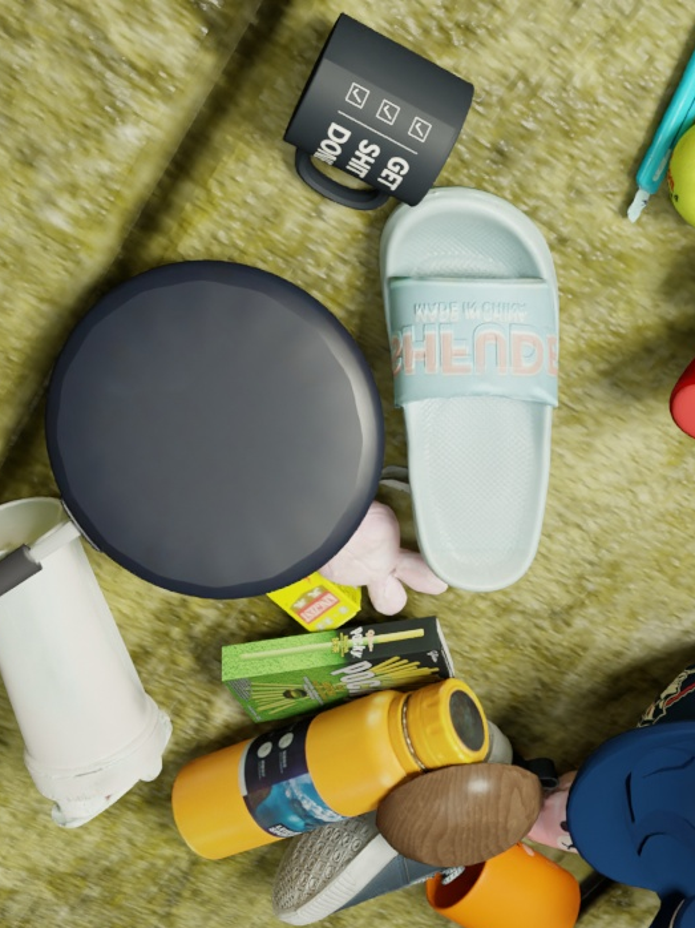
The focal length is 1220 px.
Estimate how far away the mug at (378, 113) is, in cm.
65.3
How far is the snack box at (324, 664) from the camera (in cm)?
84.9
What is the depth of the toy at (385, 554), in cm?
80.5
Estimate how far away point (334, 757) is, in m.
0.827
